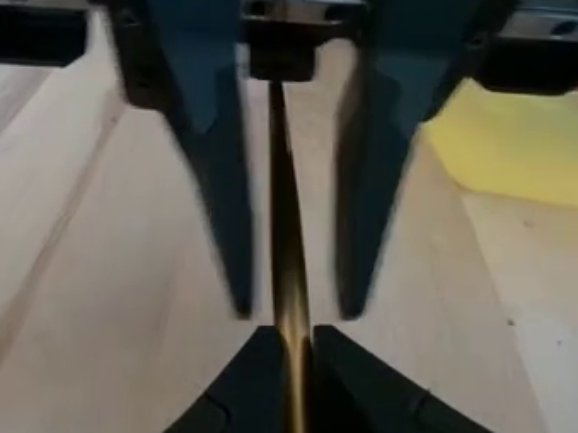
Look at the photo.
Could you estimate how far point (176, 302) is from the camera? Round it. Point (176, 302) sits about 20cm away.
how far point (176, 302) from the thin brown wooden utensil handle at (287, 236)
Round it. The distance is about 9cm.
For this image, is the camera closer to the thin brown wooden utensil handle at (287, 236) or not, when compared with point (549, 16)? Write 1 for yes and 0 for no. 1
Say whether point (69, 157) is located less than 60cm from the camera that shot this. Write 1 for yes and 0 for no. 1
